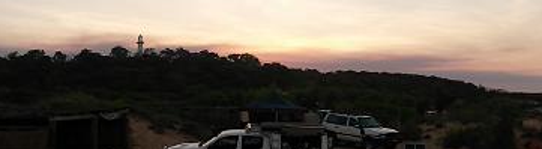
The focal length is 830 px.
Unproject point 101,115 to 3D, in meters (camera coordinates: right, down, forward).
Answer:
(-4.32, 1.05, 21.79)

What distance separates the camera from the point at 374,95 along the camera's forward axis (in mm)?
56804

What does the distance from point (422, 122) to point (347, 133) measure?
1354 centimetres

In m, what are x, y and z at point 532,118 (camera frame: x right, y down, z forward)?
(18.86, 3.12, 58.42)

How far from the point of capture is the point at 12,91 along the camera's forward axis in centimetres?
6256

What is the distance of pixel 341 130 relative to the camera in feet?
105

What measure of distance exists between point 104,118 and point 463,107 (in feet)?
126

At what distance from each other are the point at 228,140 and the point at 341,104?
31.0 metres

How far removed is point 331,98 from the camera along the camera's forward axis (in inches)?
2203

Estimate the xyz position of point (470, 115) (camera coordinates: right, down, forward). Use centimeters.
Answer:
(1110, 224, 4528)

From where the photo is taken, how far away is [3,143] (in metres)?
16.5

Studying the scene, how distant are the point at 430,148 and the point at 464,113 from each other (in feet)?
49.6

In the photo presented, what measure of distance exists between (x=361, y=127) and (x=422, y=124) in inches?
503

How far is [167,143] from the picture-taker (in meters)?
29.2

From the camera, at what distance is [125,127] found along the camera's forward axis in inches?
949

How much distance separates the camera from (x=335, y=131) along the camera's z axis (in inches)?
1264

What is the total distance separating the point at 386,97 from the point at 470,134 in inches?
935

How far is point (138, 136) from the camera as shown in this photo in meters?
29.7
